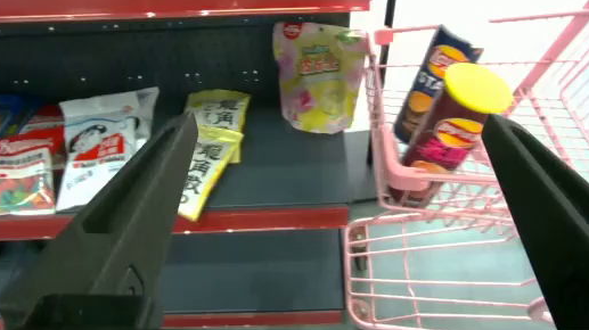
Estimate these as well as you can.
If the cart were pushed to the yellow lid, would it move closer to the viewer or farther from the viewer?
Closer
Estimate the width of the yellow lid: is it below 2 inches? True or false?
False
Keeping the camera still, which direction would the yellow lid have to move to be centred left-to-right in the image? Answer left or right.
Left
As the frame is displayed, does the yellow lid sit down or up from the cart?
Up
